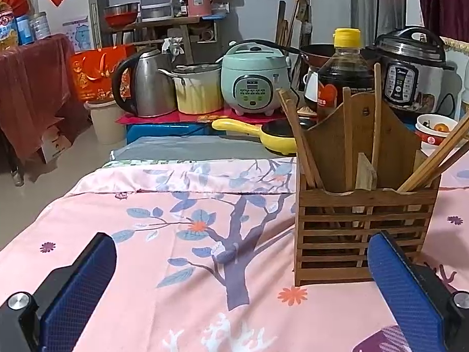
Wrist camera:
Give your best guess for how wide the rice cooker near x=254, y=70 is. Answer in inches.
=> 8.0
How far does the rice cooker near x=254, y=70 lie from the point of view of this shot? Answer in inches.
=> 34.9
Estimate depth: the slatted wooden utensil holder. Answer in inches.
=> 11.7
